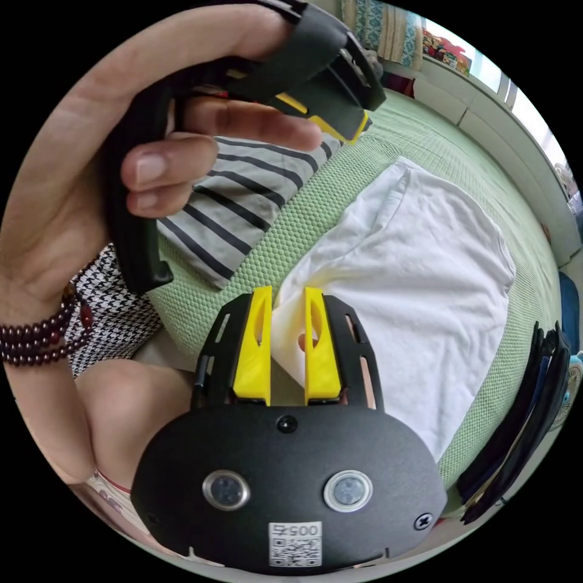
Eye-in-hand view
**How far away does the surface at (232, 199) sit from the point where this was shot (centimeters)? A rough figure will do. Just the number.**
20

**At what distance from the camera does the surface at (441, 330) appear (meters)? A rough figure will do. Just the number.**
0.16

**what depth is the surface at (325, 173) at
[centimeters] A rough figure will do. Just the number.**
21

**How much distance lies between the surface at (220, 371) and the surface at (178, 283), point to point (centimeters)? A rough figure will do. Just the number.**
19

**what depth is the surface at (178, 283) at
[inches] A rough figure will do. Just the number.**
8

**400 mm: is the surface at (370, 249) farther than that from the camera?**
no

